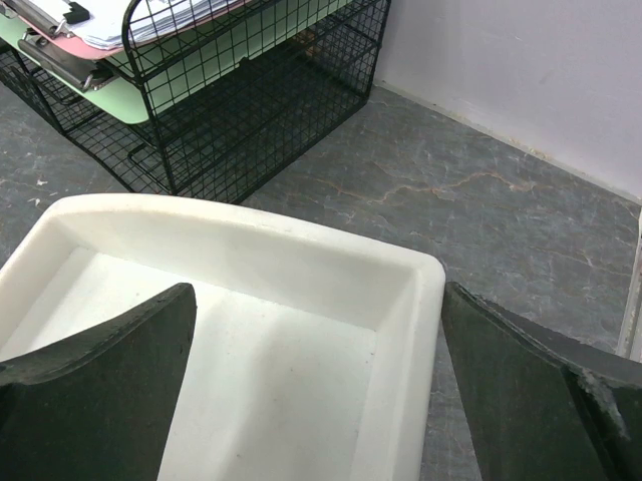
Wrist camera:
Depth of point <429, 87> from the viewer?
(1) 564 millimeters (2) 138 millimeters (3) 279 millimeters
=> 1
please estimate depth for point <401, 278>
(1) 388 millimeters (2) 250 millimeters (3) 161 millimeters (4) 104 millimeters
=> 3
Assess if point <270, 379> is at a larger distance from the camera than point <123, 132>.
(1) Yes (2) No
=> 2
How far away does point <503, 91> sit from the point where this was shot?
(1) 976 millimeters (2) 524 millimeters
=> 2
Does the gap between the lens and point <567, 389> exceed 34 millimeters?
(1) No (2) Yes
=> 2
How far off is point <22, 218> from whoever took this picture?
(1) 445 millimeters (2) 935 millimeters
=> 1
